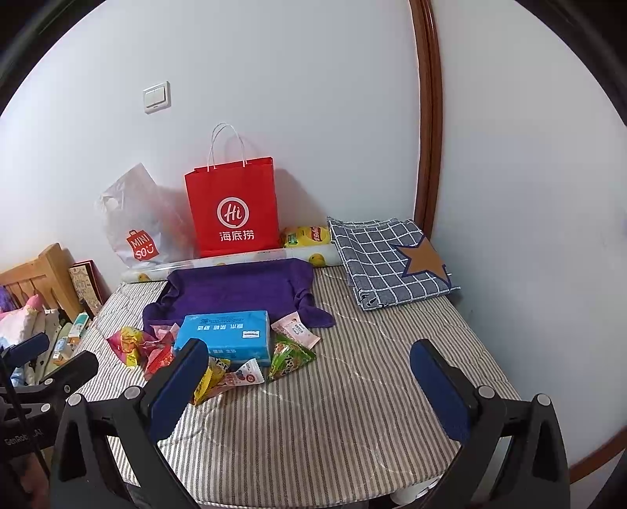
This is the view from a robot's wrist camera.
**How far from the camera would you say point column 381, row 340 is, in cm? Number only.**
41

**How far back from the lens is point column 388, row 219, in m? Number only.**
0.69

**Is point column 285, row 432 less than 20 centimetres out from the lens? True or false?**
false

